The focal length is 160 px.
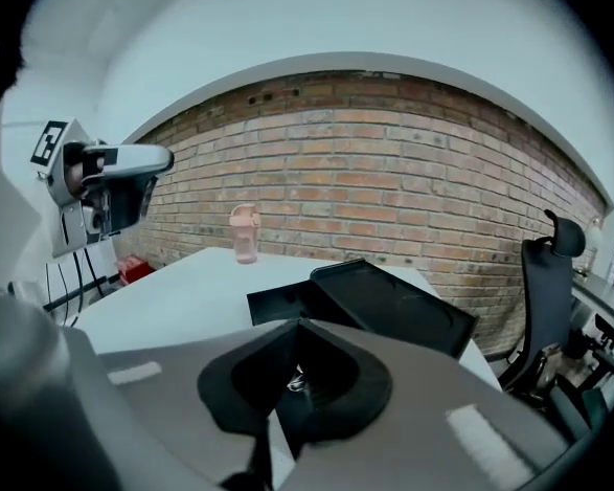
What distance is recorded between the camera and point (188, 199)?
2.369ft

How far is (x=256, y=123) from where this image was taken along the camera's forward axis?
1.776 ft

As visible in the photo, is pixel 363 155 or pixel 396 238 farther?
pixel 396 238

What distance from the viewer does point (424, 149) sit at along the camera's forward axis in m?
0.45

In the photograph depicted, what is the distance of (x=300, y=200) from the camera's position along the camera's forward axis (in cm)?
60.6

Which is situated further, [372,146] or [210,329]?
[372,146]

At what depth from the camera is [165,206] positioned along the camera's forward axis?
2.564 ft

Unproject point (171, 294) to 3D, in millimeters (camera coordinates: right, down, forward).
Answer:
(-336, 126, 309)

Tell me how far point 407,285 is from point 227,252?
59.3 centimetres

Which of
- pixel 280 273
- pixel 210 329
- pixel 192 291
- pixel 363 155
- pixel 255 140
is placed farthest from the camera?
pixel 255 140

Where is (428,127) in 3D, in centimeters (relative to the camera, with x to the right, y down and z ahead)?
(45.1, -42.8, 41.9)

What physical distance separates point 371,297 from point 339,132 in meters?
0.56

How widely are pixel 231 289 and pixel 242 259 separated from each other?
0.15 meters

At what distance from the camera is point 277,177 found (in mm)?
596

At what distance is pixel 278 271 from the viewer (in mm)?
473

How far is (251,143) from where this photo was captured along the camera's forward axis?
0.57m

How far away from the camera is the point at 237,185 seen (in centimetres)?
64.2

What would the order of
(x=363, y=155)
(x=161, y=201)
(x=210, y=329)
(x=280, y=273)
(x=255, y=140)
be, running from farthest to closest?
(x=161, y=201), (x=255, y=140), (x=363, y=155), (x=280, y=273), (x=210, y=329)

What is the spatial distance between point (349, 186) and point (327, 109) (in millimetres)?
309

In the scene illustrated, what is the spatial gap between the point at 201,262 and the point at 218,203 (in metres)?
0.34

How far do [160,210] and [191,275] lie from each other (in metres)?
0.81

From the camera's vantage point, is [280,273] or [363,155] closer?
[280,273]

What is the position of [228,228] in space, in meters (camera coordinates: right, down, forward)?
(-0.381, -0.081, 0.716)
